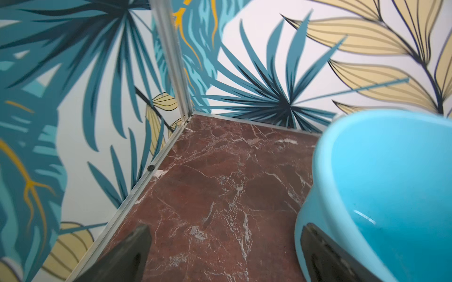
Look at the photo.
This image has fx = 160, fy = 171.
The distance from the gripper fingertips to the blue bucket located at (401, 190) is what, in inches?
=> 11.3 in from the fingertips.
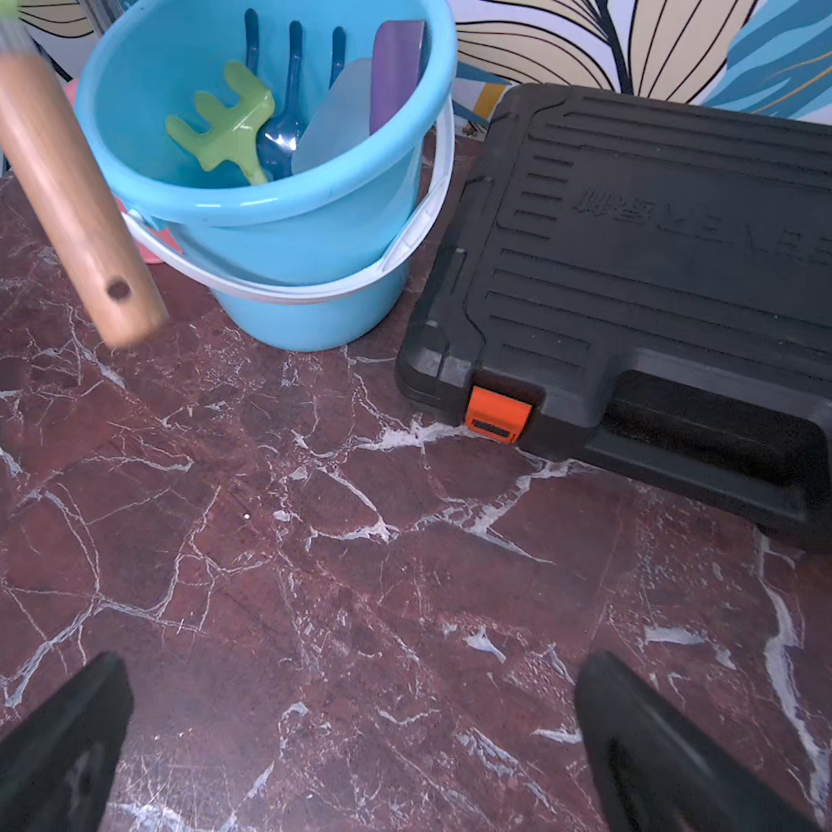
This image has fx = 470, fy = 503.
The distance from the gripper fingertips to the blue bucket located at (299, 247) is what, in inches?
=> 8.5 in from the fingertips.
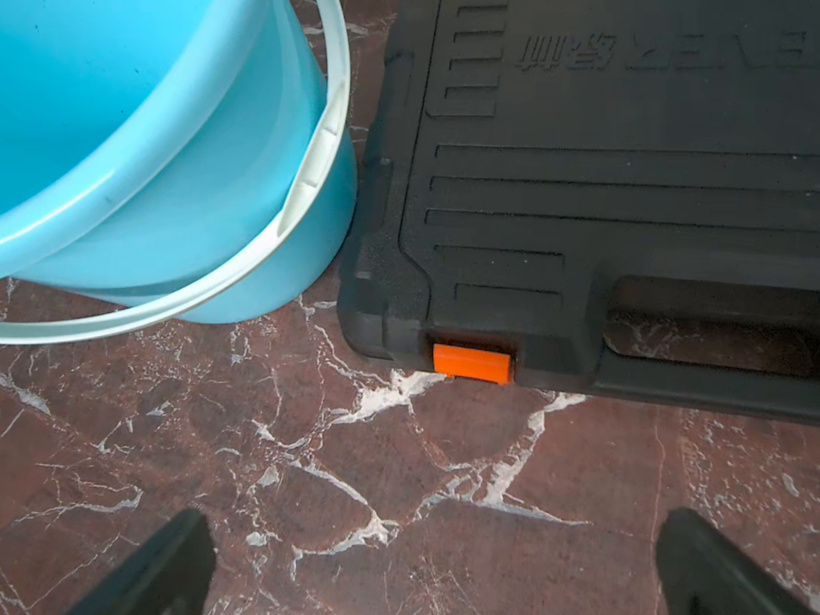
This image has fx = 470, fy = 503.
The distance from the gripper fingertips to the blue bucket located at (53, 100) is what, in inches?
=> 12.9 in from the fingertips.
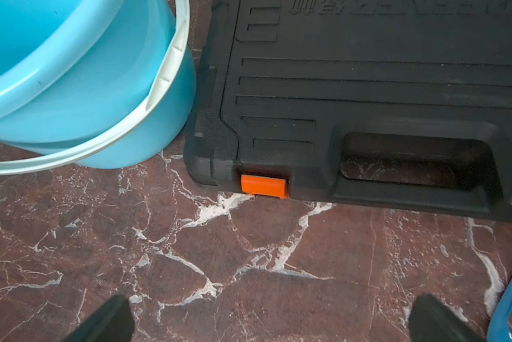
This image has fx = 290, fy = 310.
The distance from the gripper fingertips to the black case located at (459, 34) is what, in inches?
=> 9.7 in from the fingertips.
